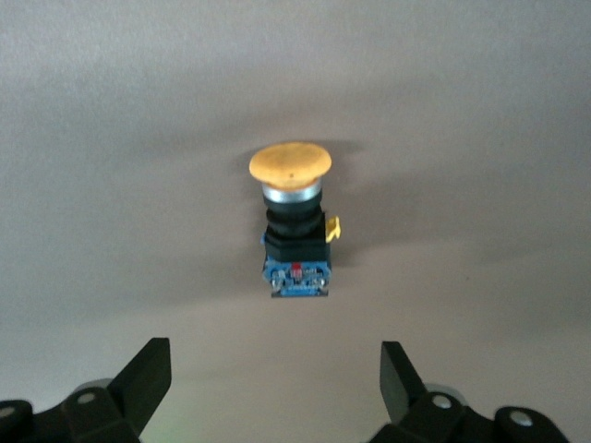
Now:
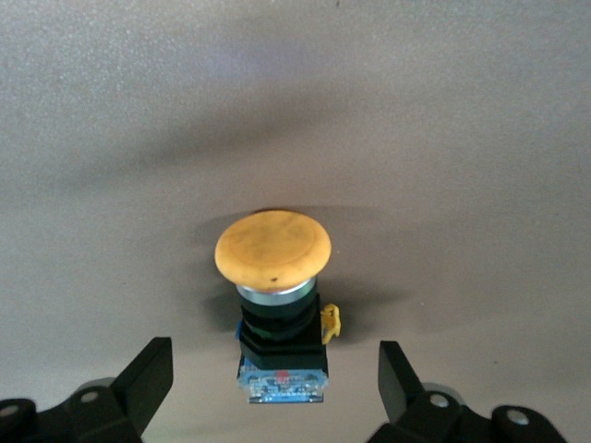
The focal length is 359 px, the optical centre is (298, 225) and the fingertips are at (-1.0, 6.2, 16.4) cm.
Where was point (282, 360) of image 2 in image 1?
[297, 253]
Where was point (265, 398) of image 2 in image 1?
[283, 292]
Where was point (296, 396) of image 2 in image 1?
[307, 289]
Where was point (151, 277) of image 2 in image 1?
[197, 202]
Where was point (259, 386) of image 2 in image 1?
[279, 279]
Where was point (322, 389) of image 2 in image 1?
[327, 285]
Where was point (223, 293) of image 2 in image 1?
[251, 213]
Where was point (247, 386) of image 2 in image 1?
[270, 279]
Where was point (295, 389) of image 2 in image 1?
[306, 283]
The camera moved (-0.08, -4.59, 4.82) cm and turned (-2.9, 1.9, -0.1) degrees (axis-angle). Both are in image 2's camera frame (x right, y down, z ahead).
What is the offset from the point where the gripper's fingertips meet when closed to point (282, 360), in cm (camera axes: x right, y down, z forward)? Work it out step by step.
In image 1: (297, 253)
Lens distortion: small
Without the rotation = (297, 253) rotated by (2.9, -1.9, 0.1) degrees = (285, 235)
Shift in y = 235 − 360 = -125 px
Pixels from centre = 235 − 225 = 10 px
Depth = (focal length × move down − pixels from centre × move ahead) ÷ shift = (359 × (-4.59) − 10 × 4.82) ÷ (-125) = (-1647.81 − 48.2) ÷ (-125) = -1696.01 ÷ (-125) = 13.6 cm
Right of the camera = (x − centre x) × depth ÷ focal length = (282 − 298) × 13.6 ÷ 359 = -0.6 cm
Down from the camera = (y − centre y) × depth ÷ focal length = (360 − 225) × 13.6 ÷ 359 = 5.1 cm
Offset = (right, down, depth) − fingertips = (-0.6, 5.1, 13.6) − (-1.0, 6.2, 16.4) = (0.4, -1.1, -2.8) cm
Between the fingers? maybe
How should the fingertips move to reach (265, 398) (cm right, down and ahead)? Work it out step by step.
In image 1: (283, 292)
Lens distortion: small
Without the rotation = (283, 292) rotated by (2.9, -1.9, 0.1) degrees = (271, 273)
Shift in y = 273 − 398 = -125 px
Pixels from centre = 273 − 225 = 48 px
Depth = (focal length × move down − pixels from centre × move ahead) ÷ shift = (359 × (-4.59) − 48 × 4.82) ÷ (-125) = (-1647.81 − 231.36) ÷ (-125) = -1879.17 ÷ (-125) = 15.0 cm
Right of the camera = (x − centre x) × depth ÷ focal length = (265 − 298) × 15.0 ÷ 359 = -1.4 cm
Down from the camera = (y − centre y) × depth ÷ focal length = (398 − 225) × 15.0 ÷ 359 = 7.2 cm
Offset = (right, down, depth) − fingertips = (-1.4, 7.2, 15.0) − (-1.0, 6.2, 16.4) = (-0.4, 1.0, -1.4) cm
Between the fingers? yes
